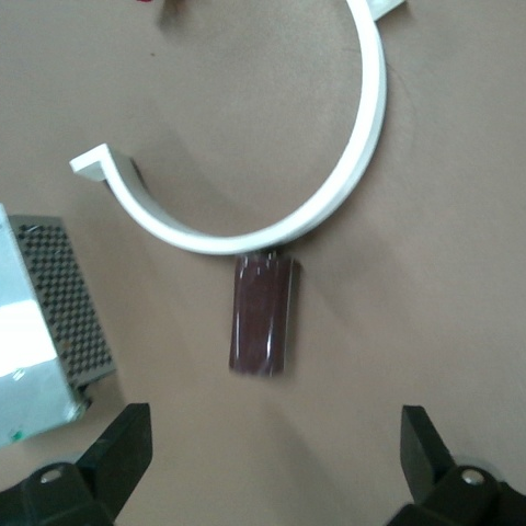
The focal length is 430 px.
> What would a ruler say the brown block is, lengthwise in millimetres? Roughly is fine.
62mm, roughly.
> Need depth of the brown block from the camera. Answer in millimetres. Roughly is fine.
The camera is 219mm from the brown block.
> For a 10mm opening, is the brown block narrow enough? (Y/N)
N
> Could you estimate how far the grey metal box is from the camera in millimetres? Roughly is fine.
It's 243mm away.
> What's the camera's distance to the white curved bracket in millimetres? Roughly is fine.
It's about 204mm away.
